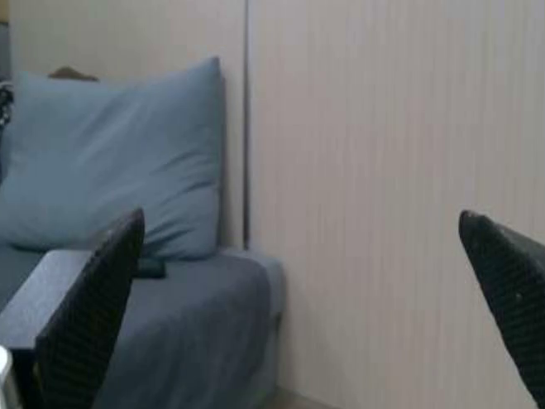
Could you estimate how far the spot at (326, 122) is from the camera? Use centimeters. 96 centimetres
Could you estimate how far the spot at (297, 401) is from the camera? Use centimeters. 105 centimetres
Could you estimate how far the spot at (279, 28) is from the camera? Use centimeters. 101 centimetres
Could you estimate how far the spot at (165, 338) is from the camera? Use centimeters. 69 centimetres
